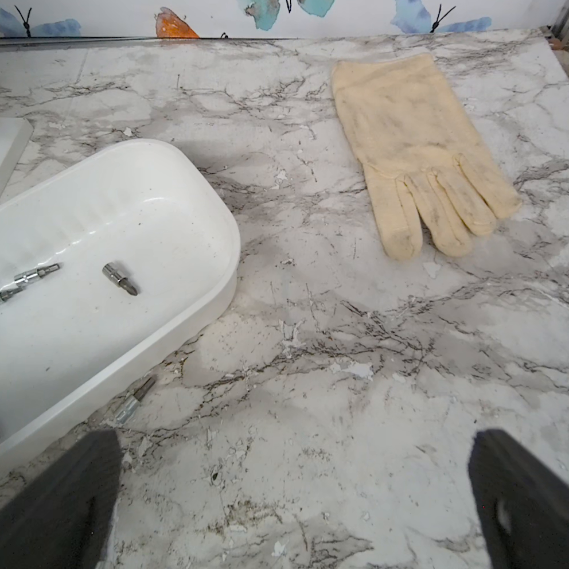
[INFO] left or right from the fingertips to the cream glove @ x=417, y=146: Right
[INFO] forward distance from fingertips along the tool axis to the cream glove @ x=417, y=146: 0.323 m
